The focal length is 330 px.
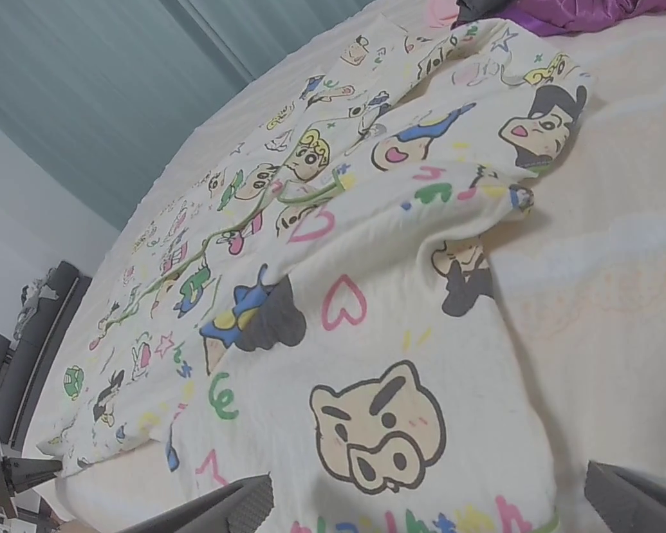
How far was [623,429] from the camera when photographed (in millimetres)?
55

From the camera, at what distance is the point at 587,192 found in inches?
3.98

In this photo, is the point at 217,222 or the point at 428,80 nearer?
the point at 428,80

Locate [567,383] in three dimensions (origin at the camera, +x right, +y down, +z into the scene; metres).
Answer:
(0.062, 0.031, 0.071)

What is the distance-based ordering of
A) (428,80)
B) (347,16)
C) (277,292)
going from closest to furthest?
(277,292)
(428,80)
(347,16)

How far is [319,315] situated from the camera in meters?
0.130

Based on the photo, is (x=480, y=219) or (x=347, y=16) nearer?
(x=480, y=219)

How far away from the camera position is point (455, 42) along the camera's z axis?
0.205 meters

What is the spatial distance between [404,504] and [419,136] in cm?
14.2

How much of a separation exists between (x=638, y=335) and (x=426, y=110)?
0.625 feet

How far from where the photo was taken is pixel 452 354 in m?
0.085

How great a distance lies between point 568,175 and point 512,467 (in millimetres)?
113

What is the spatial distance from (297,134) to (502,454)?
1.043ft

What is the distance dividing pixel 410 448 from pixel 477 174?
8.9 centimetres

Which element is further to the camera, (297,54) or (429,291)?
(297,54)

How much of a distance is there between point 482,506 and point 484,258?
0.079 metres

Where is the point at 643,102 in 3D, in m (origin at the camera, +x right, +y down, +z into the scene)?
(0.140, -0.087, 0.108)

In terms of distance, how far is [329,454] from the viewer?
90 millimetres

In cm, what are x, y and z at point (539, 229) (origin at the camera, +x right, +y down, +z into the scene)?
(7.4, -1.5, 10.6)

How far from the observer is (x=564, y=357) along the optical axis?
0.075 meters

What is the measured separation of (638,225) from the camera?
0.081m

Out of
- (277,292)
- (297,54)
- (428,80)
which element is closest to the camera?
(277,292)

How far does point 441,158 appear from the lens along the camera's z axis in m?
0.130
